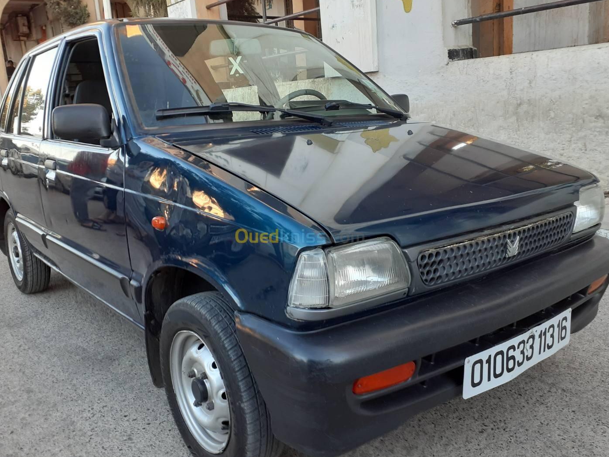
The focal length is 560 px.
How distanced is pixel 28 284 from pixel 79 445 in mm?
2176

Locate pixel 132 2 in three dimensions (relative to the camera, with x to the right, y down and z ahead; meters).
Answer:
(-3.67, -4.83, 11.99)

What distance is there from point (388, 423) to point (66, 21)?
58.8 ft

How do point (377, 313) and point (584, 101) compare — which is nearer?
point (377, 313)

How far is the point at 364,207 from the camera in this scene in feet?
5.86

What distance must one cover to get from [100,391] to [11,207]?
184cm

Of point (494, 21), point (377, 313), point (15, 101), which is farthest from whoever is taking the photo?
point (494, 21)

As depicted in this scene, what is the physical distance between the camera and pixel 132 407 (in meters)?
2.65

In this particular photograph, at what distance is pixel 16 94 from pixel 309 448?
3.38m

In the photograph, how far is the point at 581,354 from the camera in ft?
9.44

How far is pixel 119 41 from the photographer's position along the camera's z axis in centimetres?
264

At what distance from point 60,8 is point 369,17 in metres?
12.8

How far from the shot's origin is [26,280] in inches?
163

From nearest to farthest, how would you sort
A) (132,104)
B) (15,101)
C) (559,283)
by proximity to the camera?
1. (559,283)
2. (132,104)
3. (15,101)

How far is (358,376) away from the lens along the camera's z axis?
62.6 inches

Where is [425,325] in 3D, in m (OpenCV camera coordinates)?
(0.37, 0.30, 1.71)

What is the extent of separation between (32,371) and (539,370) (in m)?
2.66

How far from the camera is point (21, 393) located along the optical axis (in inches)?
111

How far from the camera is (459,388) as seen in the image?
6.05 ft

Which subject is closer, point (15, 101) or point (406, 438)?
point (406, 438)

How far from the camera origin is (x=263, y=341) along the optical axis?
1.67 m

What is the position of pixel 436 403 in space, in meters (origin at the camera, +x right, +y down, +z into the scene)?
(0.43, 0.57, 1.82)

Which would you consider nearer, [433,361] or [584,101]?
[433,361]
